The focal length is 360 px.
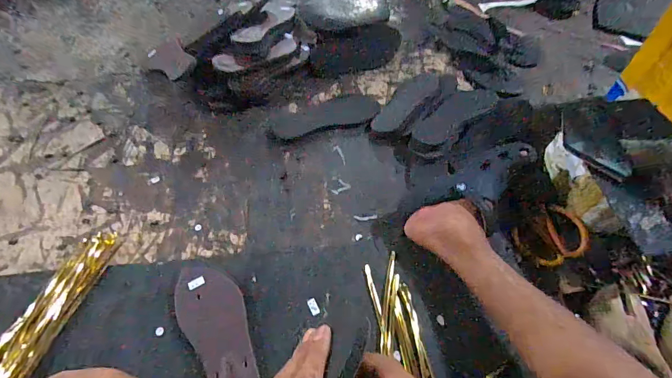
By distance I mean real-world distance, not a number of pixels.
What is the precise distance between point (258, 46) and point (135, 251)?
1.669 feet

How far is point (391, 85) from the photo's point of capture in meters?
0.841

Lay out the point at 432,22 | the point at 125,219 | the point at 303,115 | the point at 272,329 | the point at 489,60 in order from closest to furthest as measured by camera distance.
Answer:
the point at 272,329
the point at 125,219
the point at 303,115
the point at 489,60
the point at 432,22

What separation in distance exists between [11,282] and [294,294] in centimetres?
47.9

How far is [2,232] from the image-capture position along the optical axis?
25.25 inches

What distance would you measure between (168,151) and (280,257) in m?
0.349

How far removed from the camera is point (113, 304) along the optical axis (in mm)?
569

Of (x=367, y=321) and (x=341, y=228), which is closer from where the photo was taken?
(x=367, y=321)

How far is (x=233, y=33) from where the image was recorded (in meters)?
0.811

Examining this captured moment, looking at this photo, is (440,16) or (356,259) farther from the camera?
(440,16)

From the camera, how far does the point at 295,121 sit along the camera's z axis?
2.551 feet

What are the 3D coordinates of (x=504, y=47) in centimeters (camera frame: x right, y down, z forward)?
(42.1, -35.5, 89.9)

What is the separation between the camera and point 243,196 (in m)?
0.679

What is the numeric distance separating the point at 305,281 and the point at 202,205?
0.825ft

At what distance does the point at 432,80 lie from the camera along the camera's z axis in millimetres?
841

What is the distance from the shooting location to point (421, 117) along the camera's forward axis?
29.12 inches

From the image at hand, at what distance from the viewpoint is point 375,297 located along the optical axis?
1.847 ft

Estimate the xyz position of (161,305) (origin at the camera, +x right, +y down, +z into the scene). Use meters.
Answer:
(-0.276, 0.184, 0.567)

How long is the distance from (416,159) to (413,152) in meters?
0.019

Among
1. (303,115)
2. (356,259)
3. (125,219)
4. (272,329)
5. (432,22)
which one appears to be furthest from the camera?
(432,22)

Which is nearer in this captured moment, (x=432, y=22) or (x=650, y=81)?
(x=650, y=81)

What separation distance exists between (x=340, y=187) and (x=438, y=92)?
32.0 cm

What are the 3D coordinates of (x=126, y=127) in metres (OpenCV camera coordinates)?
(-0.454, -0.135, 0.779)
